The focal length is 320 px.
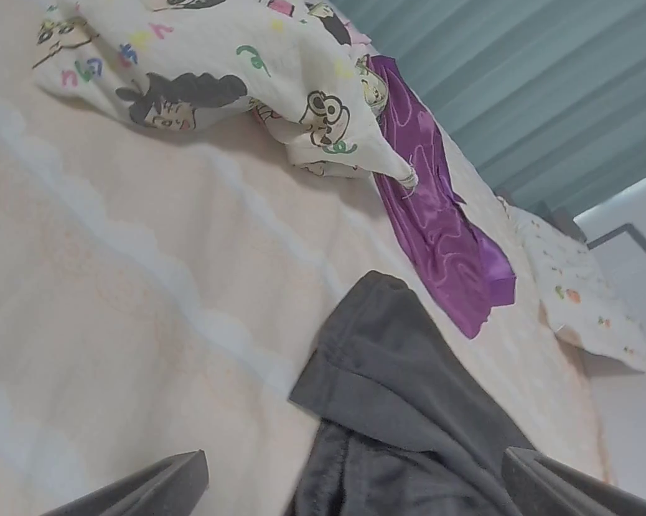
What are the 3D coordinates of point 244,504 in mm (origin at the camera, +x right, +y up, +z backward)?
(-30, -86, -93)

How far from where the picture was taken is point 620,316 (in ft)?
2.178

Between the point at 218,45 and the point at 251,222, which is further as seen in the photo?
the point at 251,222

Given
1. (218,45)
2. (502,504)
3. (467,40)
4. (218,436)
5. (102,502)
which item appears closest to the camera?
(102,502)

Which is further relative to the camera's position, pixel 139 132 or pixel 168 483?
pixel 139 132

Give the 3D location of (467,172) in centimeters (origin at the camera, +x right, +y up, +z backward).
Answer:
(42.0, 26.2, -89.5)

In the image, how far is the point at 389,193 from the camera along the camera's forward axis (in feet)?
1.038

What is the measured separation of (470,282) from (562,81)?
1.467 m

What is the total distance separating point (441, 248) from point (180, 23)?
0.264 m

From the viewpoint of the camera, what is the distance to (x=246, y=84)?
0.156 m

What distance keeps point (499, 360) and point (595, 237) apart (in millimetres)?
1344

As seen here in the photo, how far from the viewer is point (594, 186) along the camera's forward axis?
1.303 metres

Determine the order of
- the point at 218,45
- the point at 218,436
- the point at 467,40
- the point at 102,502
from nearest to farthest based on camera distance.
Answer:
the point at 102,502 → the point at 218,436 → the point at 218,45 → the point at 467,40

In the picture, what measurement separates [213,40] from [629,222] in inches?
65.67

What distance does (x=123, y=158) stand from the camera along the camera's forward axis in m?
0.143

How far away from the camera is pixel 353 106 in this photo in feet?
0.652

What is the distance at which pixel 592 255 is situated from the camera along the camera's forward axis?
1.034 m

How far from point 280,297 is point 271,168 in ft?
0.321

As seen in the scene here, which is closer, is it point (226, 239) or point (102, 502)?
point (102, 502)

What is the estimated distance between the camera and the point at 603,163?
1223mm

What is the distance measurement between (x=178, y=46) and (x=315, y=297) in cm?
14.7

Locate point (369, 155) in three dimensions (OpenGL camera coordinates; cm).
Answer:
(3.1, 7.1, -21.9)

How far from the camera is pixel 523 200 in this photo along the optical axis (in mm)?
1503
